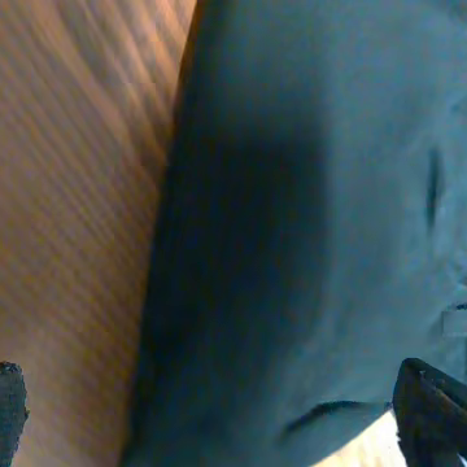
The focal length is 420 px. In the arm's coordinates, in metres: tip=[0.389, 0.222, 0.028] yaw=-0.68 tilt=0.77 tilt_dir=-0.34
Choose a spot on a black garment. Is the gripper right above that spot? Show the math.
Black garment: at (376, 109)
Where the gripper would land: (104, 325)
Error right in the picture ≈ 0.146 m
Error up in the picture ≈ 0.069 m
Picture right, in the arm's axes = (cos(yaw), sin(yaw)) = (cos(-0.68), sin(-0.68)) = (0.778, -0.629)
Picture up, in the arm's axes = (-sin(yaw), cos(yaw)) = (0.629, 0.778)
Move = error right * picture right + error up * picture up = 0.146 * (0.778, -0.629) + 0.069 * (0.629, 0.778) = (0.157, -0.038) m
Goal = tip + move = (0.389, 0.222) + (0.157, -0.038) = (0.546, 0.184) m
Distance to move = sqrt(0.157^2 + (-0.038)^2) = 0.162 m
Lined up (within 0.02 m)? 0.162 >= 0.02, so no
